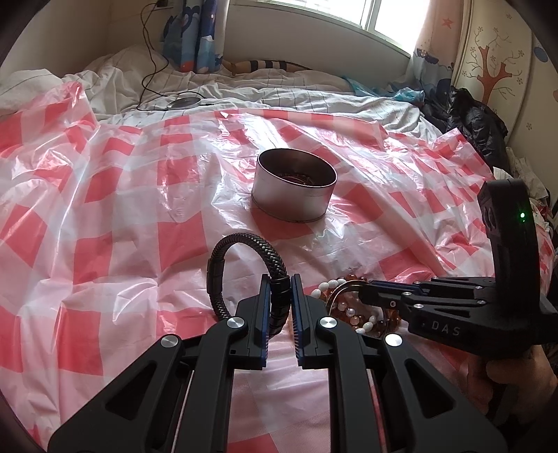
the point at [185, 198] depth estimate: 0.231 meters
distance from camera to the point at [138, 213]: 0.201 meters
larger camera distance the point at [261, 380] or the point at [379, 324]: the point at [379, 324]
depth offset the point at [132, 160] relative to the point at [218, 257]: 0.116 meters
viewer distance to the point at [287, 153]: 0.282 meters
